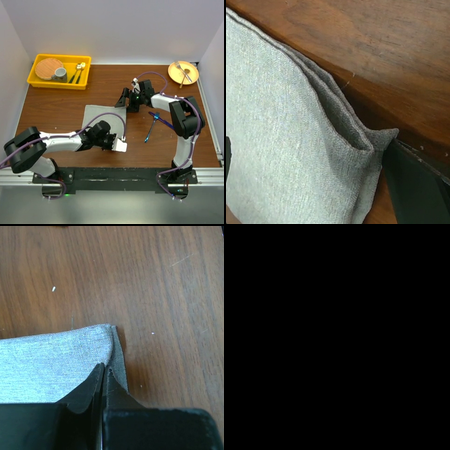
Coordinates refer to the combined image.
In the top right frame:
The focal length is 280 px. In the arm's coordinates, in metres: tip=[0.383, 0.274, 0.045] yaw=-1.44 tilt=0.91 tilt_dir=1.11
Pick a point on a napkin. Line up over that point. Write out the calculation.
Napkin: at (275, 148)
Spot straight below the gripper: (330, 130)
Error right in the image ≈ -0.072 m
Error up in the image ≈ -0.051 m
Image right, in the arm's axes = (cos(yaw), sin(yaw)) = (cos(-1.44), sin(-1.44)) = (0.130, -0.991)
Image up, in the arm's axes = (-sin(yaw), cos(yaw)) = (0.991, 0.130)
Move = error right × image right + error up × image up = -0.072 × (0.130, -0.991) + (-0.051) × (0.991, 0.130) = (-0.060, 0.065) m
Goal = tip + move = (0.383, 0.274) + (-0.060, 0.065) = (0.323, 0.339) m
Length of the move = √((-0.060)² + 0.065²) = 0.088 m
Lined up to begin with (within 0.02 m)? 0.088 ≥ 0.02, so no
